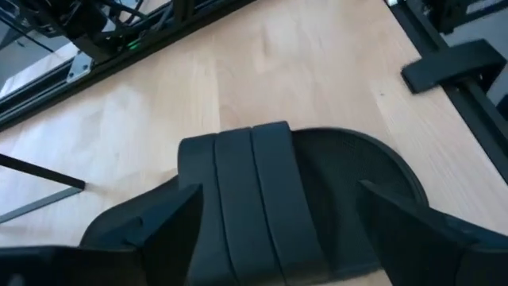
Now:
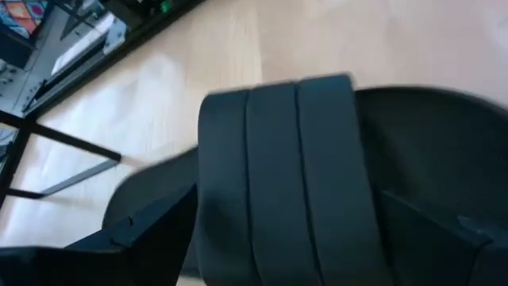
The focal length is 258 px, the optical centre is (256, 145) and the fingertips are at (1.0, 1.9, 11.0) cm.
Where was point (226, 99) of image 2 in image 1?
[199, 142]
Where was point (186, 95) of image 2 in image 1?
[151, 128]
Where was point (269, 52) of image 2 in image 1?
[226, 95]
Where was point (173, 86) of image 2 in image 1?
[139, 119]
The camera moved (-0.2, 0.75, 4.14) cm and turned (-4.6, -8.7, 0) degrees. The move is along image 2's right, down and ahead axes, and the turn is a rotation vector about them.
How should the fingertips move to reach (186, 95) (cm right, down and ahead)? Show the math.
Match in image 1: (151, 128)
Lens distortion: small
Without the rotation = (151, 128) rotated by (4.6, 8.7, 0) degrees = (194, 108)
Shift in y = 108 - 95 = 13 px
Pixels from centre = 108 - 145 = -37 px
Depth = (focal length × move down - pixels from centre × move ahead) / shift = (258 × 0.75 - (-37) × 4.14) / 13 = (193.5 - (-153.18)) / 13 = 346.68 / 13 = 26.7 cm
Right of the camera = (x - centre x) × depth / focal length = (186 - 256) × 26.7 / 258 = -7.2 cm
Down from the camera = (y - centre y) × depth / focal length = (95 - 145) × 26.7 / 258 = -5.2 cm
Offset = (right, down, depth) - fingertips = (-7.2, -5.2, 26.7) - (1.0, 1.9, 11.0) = (-8.2, -7.1, 15.7) cm
Between the fingers? no
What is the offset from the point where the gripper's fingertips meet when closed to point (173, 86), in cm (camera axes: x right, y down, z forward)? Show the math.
Match in image 1: (139, 119)
Lens distortion: small
Without the rotation = (139, 119) rotated by (4.6, 8.7, 0) degrees = (183, 100)
Shift in y = 100 - 86 = 14 px
Pixels from centre = 100 - 145 = -45 px
Depth = (focal length × move down - pixels from centre × move ahead) / shift = (258 × 0.75 - (-45) × 4.14) / 14 = (193.5 - (-186.3)) / 14 = 379.8 / 14 = 27.1 cm
Right of the camera = (x - centre x) × depth / focal length = (173 - 256) × 27.1 / 258 = -8.7 cm
Down from the camera = (y - centre y) × depth / focal length = (86 - 145) × 27.1 / 258 = -6.2 cm
Offset = (right, down, depth) - fingertips = (-8.7, -6.2, 27.1) - (1.0, 1.9, 11.0) = (-9.7, -8.1, 16.1) cm
Between the fingers? no
